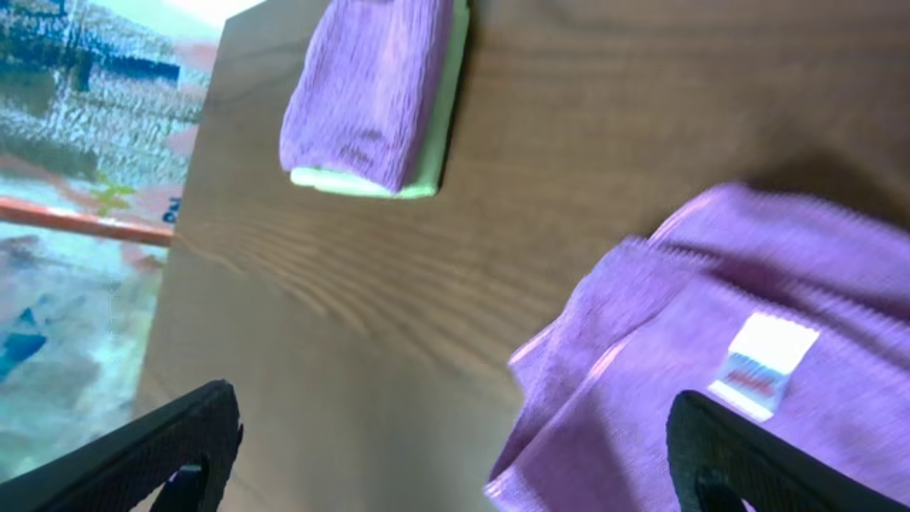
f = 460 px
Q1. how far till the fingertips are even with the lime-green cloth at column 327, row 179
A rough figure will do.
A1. 0.28 m.

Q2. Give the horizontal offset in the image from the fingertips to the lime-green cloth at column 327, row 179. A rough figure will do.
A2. 0.10 m left.

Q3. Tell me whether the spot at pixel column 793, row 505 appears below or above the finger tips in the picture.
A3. Below.

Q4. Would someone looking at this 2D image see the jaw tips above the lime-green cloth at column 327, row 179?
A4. No.

